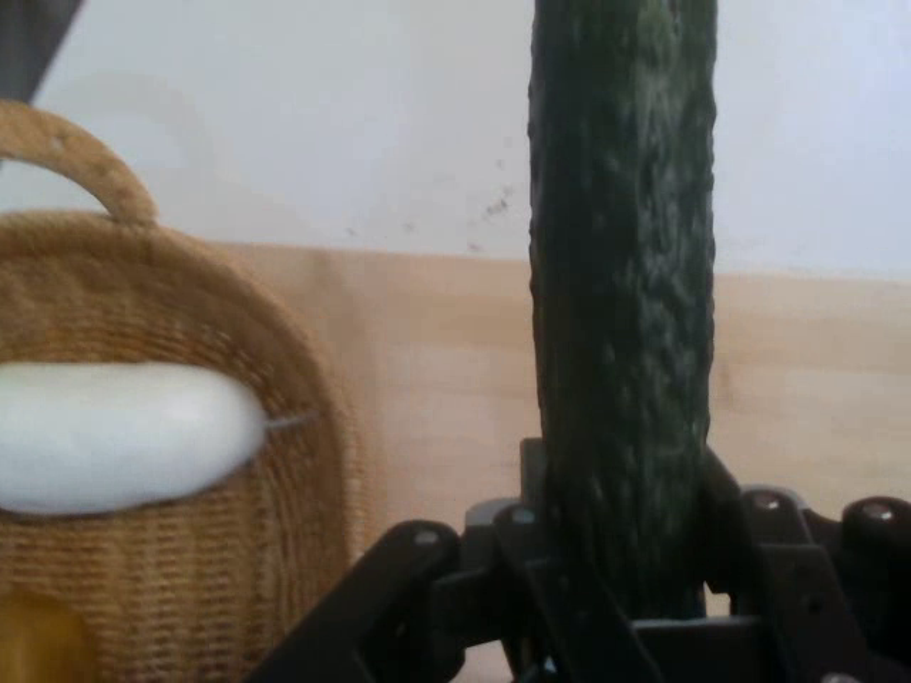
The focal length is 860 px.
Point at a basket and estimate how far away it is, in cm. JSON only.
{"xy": [188, 586], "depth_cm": 35.0}
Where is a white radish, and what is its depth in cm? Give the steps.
Position in the image: (106, 437)
Edges: (133, 364), (133, 505)
Apparent span = 505 − 364 = 141 px
Physical span ≈ 5.5 cm
Depth = focal length × physical span / apparent span = 860 × 5.5 / 141 = 33.5 cm
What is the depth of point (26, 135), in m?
0.310
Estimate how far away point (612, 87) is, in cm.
12.7
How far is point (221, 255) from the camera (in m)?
0.346
